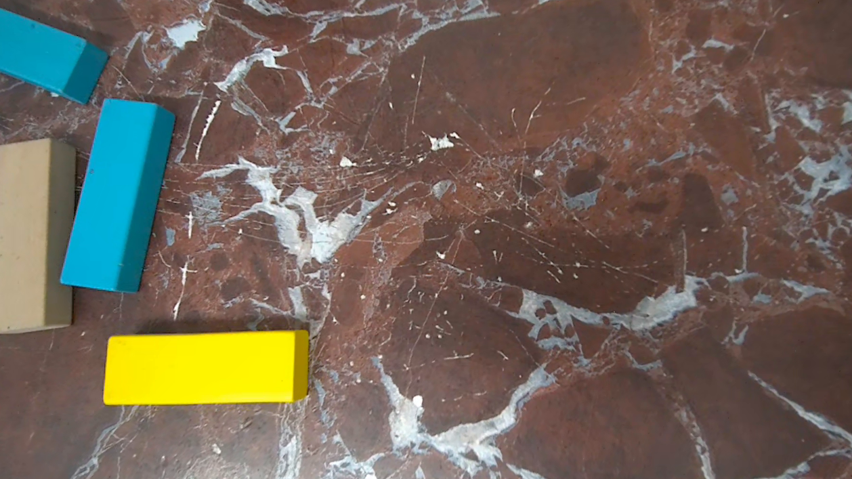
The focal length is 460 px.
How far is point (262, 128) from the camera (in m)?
0.243
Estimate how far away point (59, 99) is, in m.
0.254
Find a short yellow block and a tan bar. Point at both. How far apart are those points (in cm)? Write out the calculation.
Short yellow block: pixel (246, 366), depth ≈ 21.1 cm
Tan bar: pixel (30, 303), depth ≈ 22.3 cm
Gap across the image ≈ 11.6 cm
Depth gap = 22.3 - 21.1 = 1.2 cm
Distance = √(gap across the image² + depth gap²) = √(11.6² + 1.2²) = 11.7 cm
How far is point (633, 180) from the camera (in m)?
0.228
